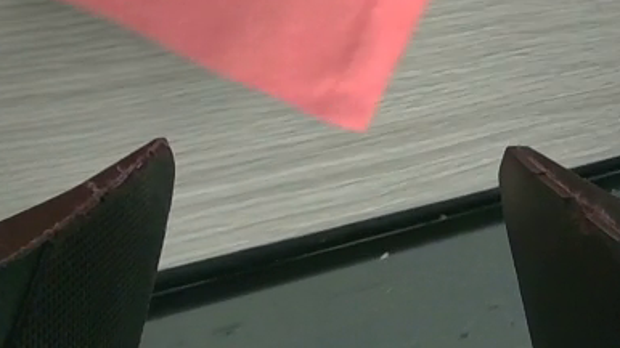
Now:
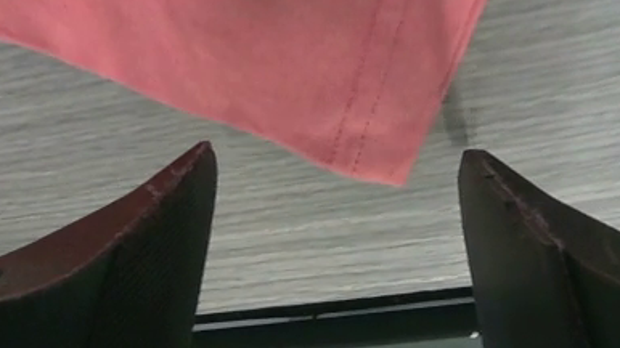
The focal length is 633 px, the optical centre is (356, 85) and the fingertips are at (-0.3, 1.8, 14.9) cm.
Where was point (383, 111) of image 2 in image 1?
[363, 78]
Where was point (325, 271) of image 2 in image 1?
[292, 211]
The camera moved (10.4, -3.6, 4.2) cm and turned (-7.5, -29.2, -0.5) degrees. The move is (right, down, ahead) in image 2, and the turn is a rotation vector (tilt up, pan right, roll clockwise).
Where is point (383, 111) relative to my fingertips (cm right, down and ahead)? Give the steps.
In image 1: (363, 78)
Lens distortion: small
Without the rotation = (363, 78) rotated by (7.5, 29.2, 0.5) degrees = (722, -13)
Parallax in x = 722 - 383 = 339 px
Pixels from centre = 722 - 356 = 366 px
Depth = (focal length · move right - pixels from centre · move ahead) / parallax = (633 · 10.4 - 366 · 4.2) / 339 = (6583.2 - 1537.2) / 339 = 5046 / 339 = 14.9 cm
Right of the camera = (x - centre x) · depth / focal length = (383 - 356) · 14.9 / 633 = 0.6 cm
Down from the camera = (y - centre y) · depth / focal length = (111 - 85) · 14.9 / 633 = 0.6 cm
Offset = (right, down, depth) - fingertips = (0.6, 0.6, 14.9) - (-0.3, 1.8, 14.9) = (0.9, -1.2, 0.0) cm
Between the fingers? maybe
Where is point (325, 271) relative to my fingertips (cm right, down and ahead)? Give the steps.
In image 1: (292, 211)
Lens distortion: small
Without the rotation = (292, 211) rotated by (7.5, 29.2, 0.5) degrees = (628, 132)
Parallax in x = 628 - 325 = 303 px
Pixels from centre = 628 - 356 = 272 px
Depth = (focal length · move right - pixels from centre · move ahead) / parallax = (633 · 10.4 - 272 · 4.2) / 303 = (6583.2 - 1142.4) / 303 = 5440.8 / 303 = 18.0 cm
Right of the camera = (x - centre x) · depth / focal length = (325 - 356) · 18.0 / 633 = -0.9 cm
Down from the camera = (y - centre y) · depth / focal length = (271 - 85) · 18.0 / 633 = 5.3 cm
Offset = (right, down, depth) - fingertips = (-0.9, 5.3, 18.0) - (-0.3, 1.8, 14.9) = (-0.6, 3.5, 3.1) cm
Between the fingers? no
